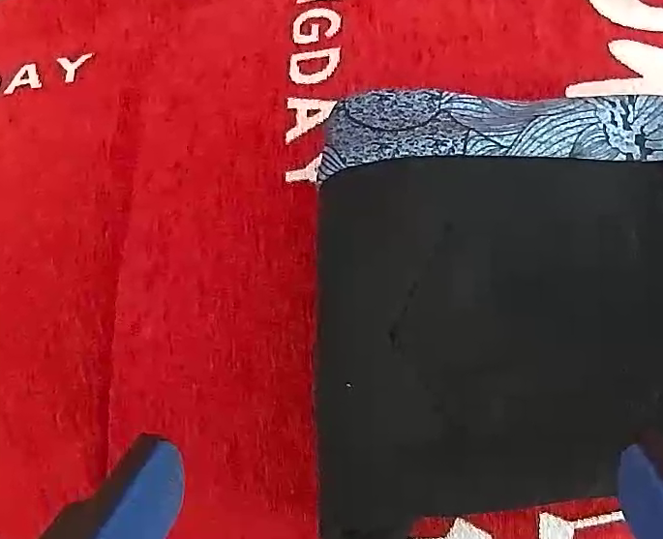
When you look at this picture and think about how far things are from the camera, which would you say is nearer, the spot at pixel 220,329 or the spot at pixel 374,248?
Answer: spot at pixel 374,248
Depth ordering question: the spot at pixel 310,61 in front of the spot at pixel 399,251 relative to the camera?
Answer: Nope.
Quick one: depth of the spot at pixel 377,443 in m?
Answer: 0.246
